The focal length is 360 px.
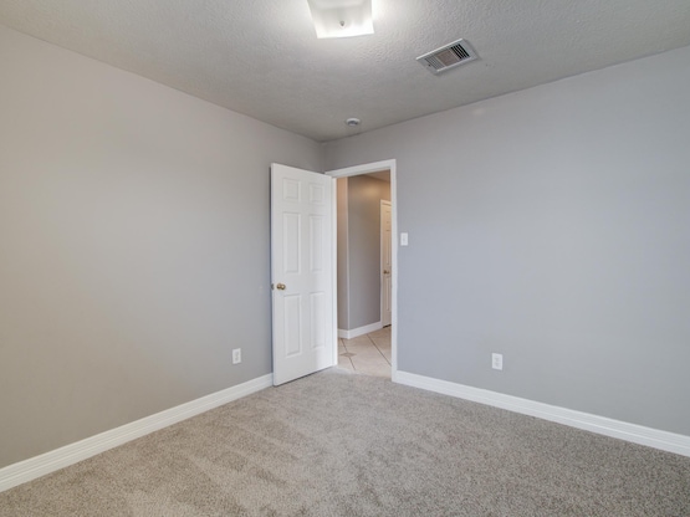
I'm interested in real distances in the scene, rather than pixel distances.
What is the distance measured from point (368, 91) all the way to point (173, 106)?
4.74ft

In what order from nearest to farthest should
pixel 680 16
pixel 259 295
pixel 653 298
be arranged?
pixel 680 16 < pixel 653 298 < pixel 259 295

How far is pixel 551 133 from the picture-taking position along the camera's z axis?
2524mm

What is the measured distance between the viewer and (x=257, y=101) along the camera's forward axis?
113 inches

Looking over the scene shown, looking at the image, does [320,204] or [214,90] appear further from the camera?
[320,204]

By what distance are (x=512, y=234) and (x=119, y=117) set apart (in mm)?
2881

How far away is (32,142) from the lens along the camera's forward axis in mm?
2068

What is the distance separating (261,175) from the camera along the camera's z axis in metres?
3.31

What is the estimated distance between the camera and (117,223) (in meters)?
2.40

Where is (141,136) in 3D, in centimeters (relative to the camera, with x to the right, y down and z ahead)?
(-140, -84, 252)

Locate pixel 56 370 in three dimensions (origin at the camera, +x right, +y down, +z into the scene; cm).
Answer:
(-168, 66, 215)

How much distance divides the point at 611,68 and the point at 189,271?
3.25 metres

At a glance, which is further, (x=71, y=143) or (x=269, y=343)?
(x=269, y=343)

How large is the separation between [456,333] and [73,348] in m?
2.71

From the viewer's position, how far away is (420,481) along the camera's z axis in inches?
74.7

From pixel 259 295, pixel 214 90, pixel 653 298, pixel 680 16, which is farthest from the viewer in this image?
pixel 259 295

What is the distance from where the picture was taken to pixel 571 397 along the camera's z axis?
246 centimetres

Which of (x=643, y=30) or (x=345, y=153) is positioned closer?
(x=643, y=30)

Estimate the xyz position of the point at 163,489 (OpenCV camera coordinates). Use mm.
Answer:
(-945, 1205, 1903)

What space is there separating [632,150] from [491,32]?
3.91 feet

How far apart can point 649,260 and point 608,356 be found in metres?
0.67

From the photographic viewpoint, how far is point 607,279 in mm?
2316

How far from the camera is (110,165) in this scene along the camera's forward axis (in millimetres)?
2364
